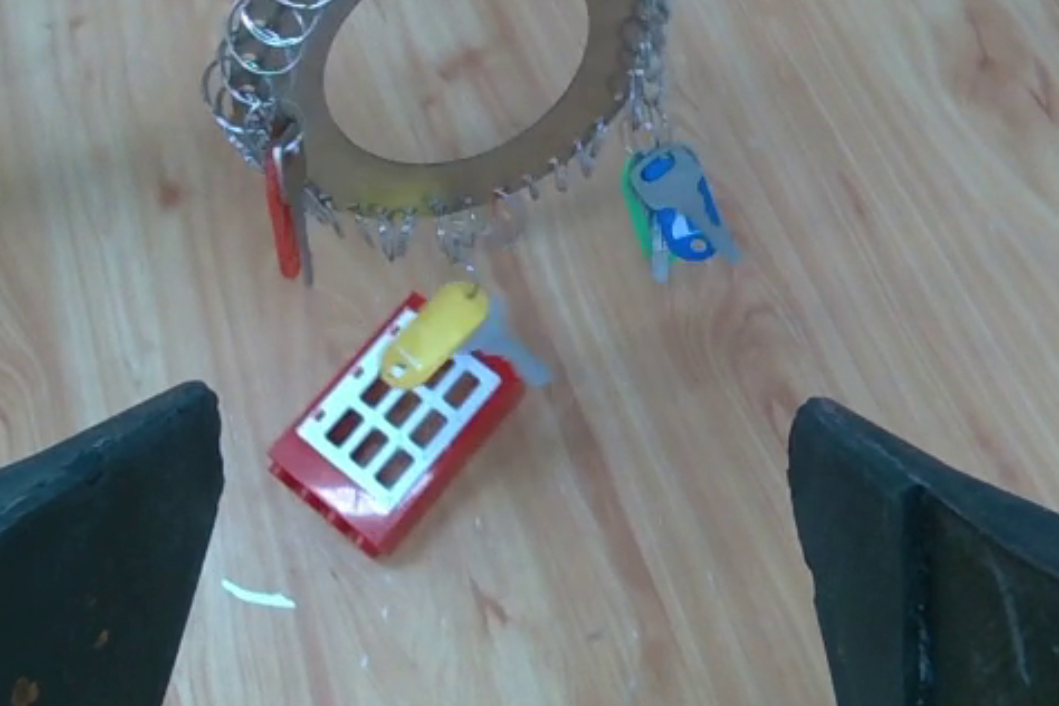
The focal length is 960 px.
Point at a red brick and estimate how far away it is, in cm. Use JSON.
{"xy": [394, 427], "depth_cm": 40.8}
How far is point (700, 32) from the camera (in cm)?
53.1
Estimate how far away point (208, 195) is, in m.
0.492
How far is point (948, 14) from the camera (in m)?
0.535
